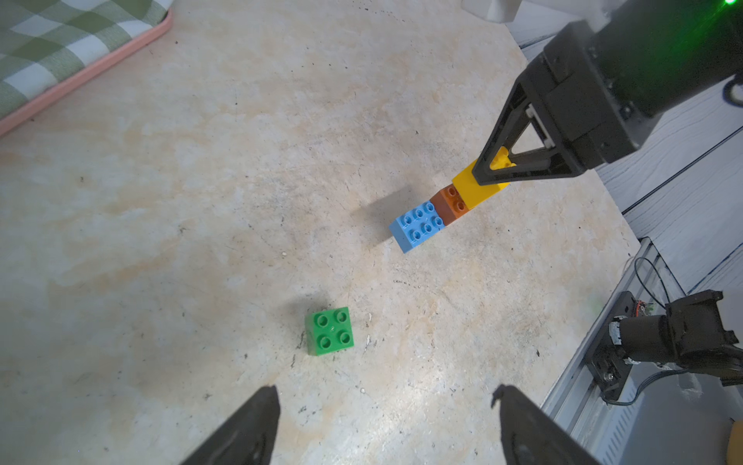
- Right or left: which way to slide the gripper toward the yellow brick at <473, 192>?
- Relative to the gripper, the yellow brick at <473, 192> is on the right.
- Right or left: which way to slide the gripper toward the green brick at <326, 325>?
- Relative to the gripper, the green brick at <326, 325> is on the left.
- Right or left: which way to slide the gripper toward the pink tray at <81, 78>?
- Relative to the gripper, the pink tray at <81, 78> is on the left.
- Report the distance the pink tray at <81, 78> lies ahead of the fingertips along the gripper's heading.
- The approach-axis offset between the TCP and the pink tray at <81, 78> is 7.3 in.
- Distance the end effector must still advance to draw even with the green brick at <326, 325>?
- The forward offset of the green brick at <326, 325> from the gripper's fingertips along the approach axis is 3.8 in.
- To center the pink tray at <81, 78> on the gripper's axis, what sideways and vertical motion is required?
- The alignment correction needed for the pink tray at <81, 78> in the gripper frame is 9.6 in to the left and 4.2 in up.
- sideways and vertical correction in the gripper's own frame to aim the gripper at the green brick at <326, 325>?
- Aligning the claw with the green brick at <326, 325> in the gripper's frame takes 1.7 in to the left and 2.4 in down.
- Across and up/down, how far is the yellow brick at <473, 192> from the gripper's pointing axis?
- The sideways and vertical offset from the gripper's axis to the yellow brick at <473, 192> is 3.3 in to the right and 0.9 in up.
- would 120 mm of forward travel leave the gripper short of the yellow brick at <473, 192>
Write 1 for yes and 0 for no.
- 1
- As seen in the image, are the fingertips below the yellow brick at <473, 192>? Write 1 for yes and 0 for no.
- 1.
